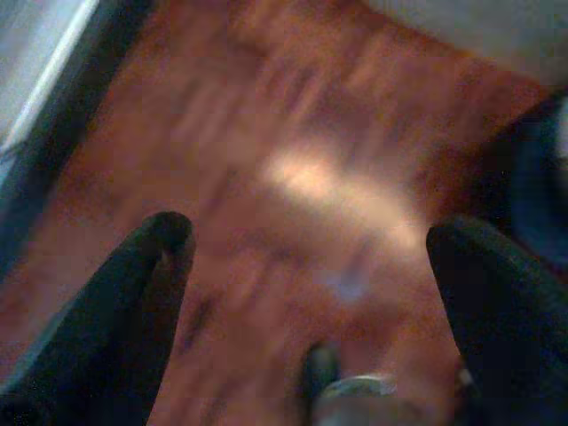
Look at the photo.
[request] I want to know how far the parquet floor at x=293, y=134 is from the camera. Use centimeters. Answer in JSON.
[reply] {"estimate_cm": 66.9}
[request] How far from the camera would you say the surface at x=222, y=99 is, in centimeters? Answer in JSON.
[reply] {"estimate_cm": 69.1}
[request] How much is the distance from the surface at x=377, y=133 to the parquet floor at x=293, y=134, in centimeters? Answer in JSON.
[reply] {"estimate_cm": 15.9}
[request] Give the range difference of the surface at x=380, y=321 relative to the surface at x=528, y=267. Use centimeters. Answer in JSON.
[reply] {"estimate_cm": 53.9}
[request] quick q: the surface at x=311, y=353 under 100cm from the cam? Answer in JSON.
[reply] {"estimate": true}
